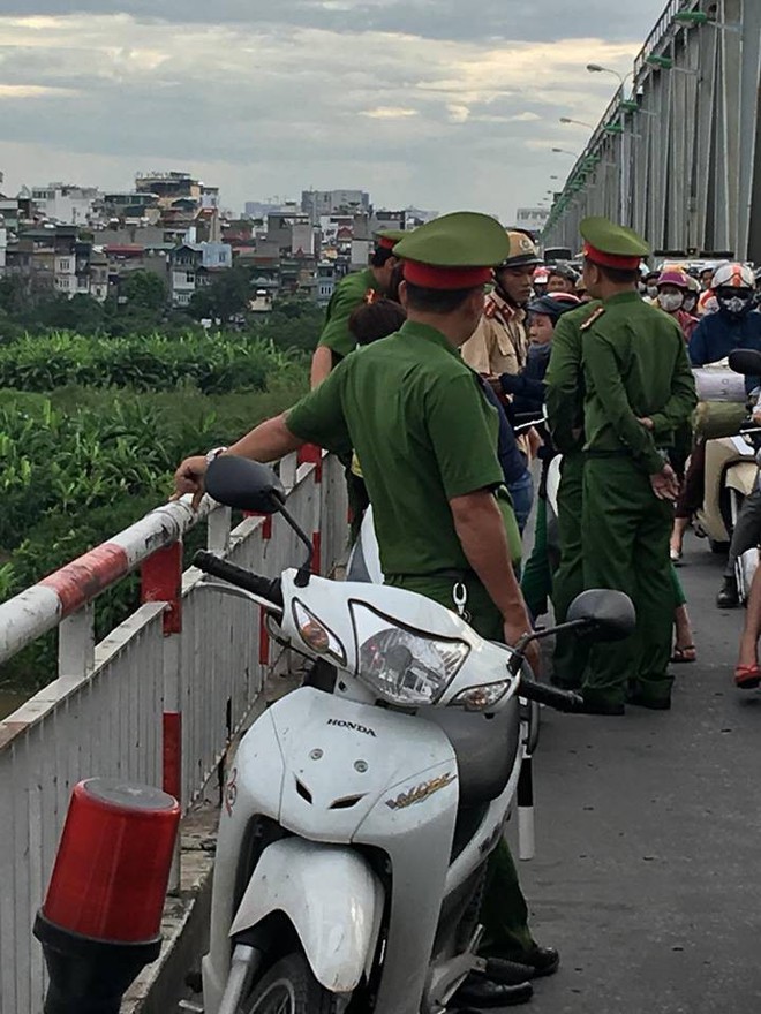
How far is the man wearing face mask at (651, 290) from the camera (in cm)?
1753.1
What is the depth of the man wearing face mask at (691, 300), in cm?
1633.6
